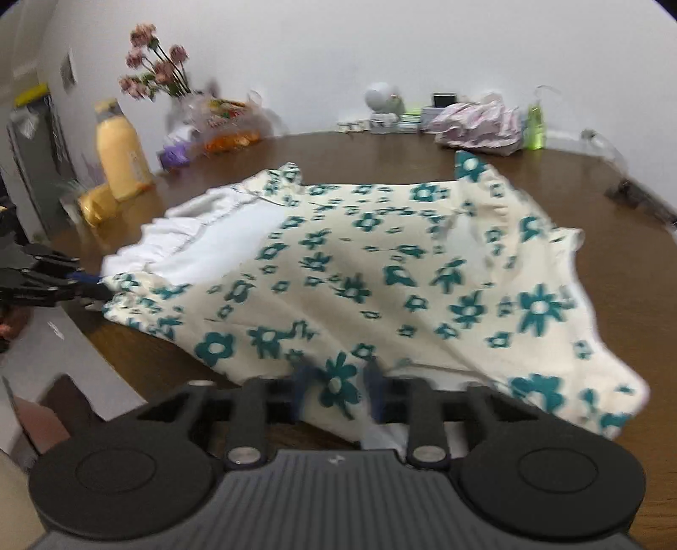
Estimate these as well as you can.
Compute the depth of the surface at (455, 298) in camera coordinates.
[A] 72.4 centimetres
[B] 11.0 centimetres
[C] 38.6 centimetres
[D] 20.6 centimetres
D
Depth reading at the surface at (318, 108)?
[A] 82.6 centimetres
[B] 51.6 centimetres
A
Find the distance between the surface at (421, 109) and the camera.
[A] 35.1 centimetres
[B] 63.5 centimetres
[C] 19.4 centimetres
B
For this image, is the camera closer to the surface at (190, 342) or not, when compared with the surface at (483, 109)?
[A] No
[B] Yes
B
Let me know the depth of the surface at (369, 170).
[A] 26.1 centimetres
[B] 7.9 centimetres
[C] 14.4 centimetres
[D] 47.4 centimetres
D
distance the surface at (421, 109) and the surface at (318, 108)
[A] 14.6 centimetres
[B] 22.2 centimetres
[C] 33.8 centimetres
C
